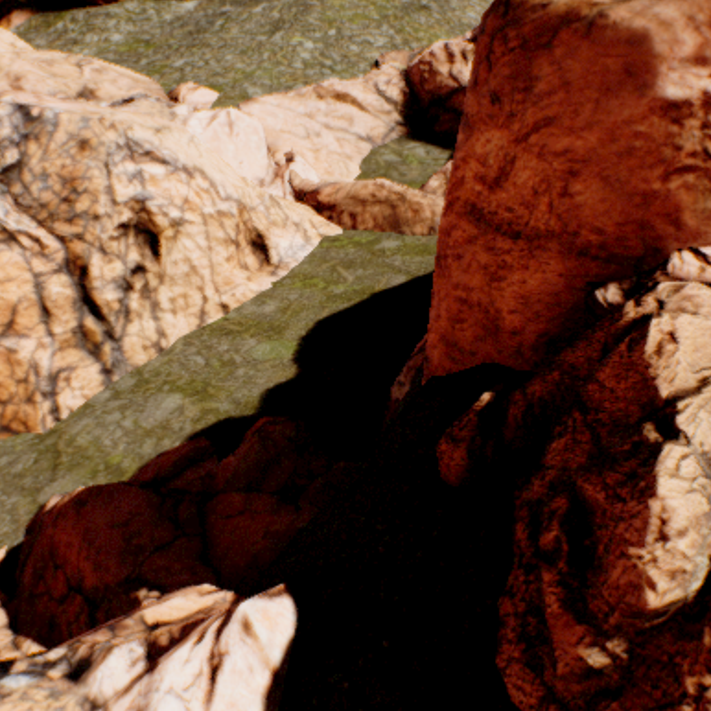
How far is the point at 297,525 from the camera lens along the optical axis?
9.85 m

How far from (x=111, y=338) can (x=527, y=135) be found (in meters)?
14.3

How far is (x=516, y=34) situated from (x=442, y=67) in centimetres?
2739

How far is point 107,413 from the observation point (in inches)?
614

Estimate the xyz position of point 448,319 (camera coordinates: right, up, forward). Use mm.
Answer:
(1117, 460, 7315)

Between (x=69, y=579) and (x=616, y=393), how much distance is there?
33.5 ft

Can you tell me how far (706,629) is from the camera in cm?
379

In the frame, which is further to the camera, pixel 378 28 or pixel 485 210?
pixel 378 28

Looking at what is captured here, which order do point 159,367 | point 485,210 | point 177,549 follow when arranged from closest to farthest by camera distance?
point 485,210 → point 177,549 → point 159,367

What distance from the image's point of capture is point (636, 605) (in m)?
3.78

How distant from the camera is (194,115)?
23.6 m

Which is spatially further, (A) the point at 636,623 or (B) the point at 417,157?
(B) the point at 417,157

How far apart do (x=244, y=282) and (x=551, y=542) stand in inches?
648

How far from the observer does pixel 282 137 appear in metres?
27.4

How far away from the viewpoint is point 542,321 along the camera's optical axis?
19.4ft

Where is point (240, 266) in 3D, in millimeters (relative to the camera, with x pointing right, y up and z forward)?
(-3994, 3101, 19855)

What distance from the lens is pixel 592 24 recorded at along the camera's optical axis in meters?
4.97

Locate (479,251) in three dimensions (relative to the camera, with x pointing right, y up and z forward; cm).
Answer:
(133, 114, 645)

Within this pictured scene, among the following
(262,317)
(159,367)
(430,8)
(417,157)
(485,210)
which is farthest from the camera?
(430,8)

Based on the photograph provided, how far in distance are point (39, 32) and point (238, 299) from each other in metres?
43.1

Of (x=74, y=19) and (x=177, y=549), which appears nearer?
(x=177, y=549)

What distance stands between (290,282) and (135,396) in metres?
6.71

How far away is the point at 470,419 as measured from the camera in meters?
5.77
